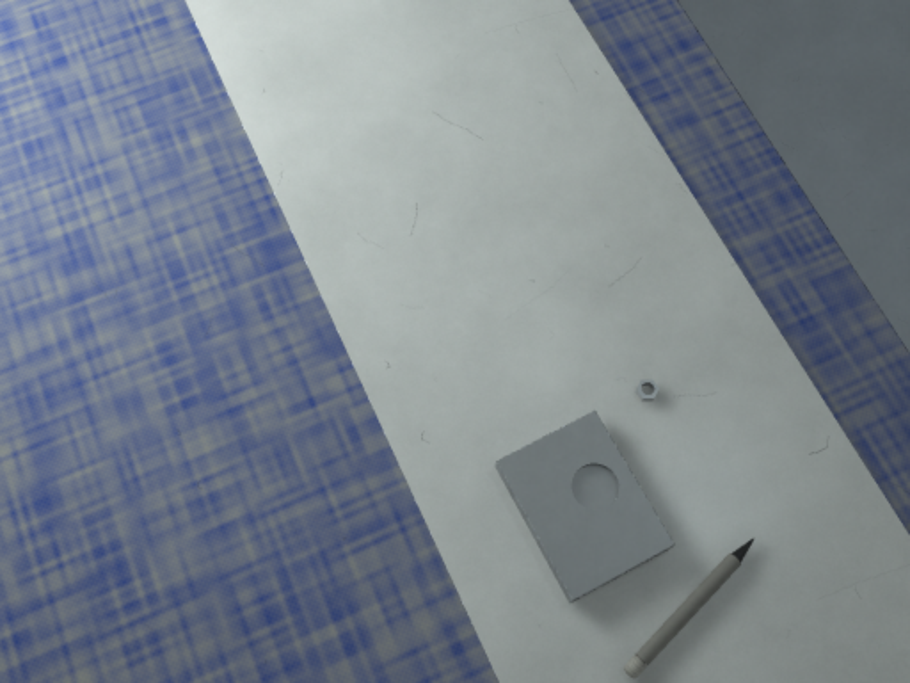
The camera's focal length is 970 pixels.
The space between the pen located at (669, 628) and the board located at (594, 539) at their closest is 0.8 inches.
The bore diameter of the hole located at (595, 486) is 0.9 inches.
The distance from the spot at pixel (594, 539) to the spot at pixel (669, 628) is 2.0 inches.
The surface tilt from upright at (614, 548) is 90°.
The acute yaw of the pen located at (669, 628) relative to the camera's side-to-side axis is 44°.
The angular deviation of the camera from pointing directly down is 21°.
